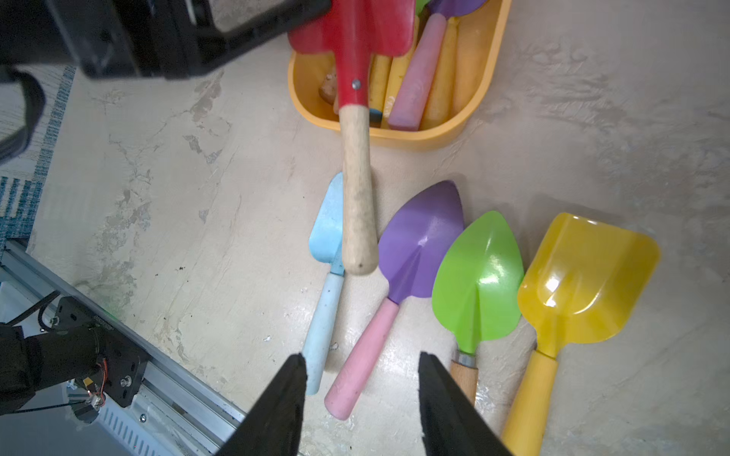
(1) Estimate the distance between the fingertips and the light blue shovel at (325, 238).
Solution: 18.3cm
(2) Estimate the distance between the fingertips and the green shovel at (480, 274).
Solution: 16.7cm
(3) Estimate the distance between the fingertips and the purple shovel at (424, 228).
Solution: 16.4cm
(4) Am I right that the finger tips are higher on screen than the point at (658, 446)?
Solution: yes
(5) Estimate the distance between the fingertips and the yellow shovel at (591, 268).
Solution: 20.0cm
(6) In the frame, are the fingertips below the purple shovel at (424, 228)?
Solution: yes
